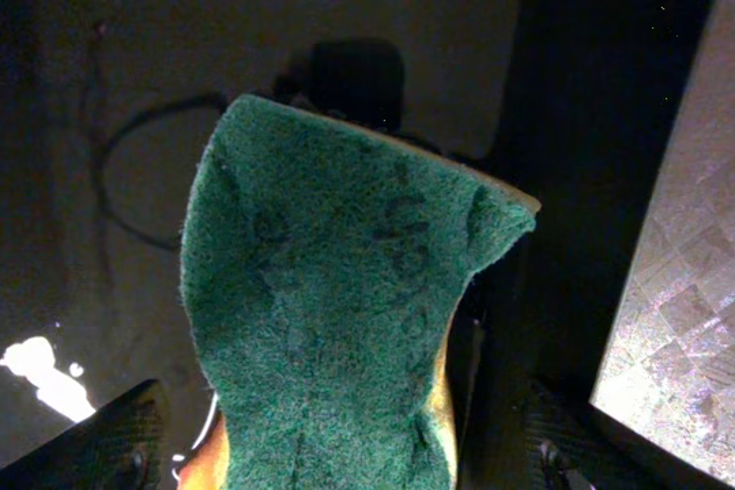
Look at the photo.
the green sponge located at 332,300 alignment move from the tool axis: left: 0 centimetres and up: 2 centimetres
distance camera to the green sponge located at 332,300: 9 centimetres
